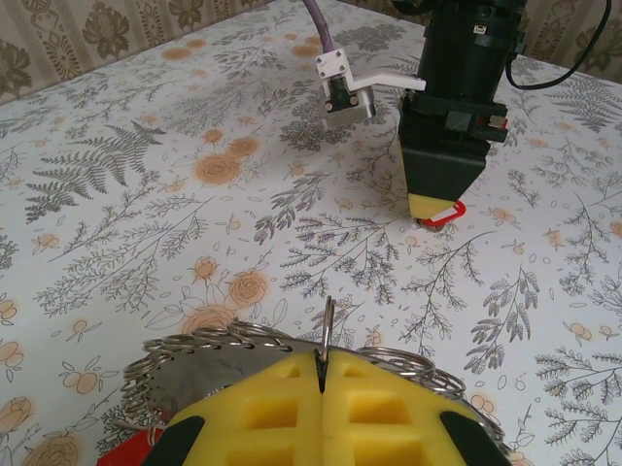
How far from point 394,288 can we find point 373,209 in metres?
0.08

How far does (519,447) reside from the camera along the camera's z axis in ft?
0.71

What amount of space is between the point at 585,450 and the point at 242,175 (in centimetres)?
32.4

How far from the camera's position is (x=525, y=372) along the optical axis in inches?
9.64

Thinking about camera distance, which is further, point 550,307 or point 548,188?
point 548,188

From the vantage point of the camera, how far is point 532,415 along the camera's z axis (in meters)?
0.23

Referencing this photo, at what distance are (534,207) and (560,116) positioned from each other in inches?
7.36

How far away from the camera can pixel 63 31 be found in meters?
0.48

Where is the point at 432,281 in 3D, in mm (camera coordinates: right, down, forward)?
(91, 36, 290)

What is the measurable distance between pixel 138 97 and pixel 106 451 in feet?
1.26

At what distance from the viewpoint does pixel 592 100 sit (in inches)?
19.06

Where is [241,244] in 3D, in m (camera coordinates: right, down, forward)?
(-0.059, 0.009, 0.307)

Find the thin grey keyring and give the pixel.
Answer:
(328,318)

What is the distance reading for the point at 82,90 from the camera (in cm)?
45.5

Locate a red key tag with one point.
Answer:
[120,454]

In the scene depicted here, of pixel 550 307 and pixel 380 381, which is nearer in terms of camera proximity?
pixel 380 381

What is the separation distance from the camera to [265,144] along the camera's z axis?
39.6cm

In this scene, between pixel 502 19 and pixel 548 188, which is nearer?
pixel 502 19

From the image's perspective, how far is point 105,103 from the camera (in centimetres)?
43.9
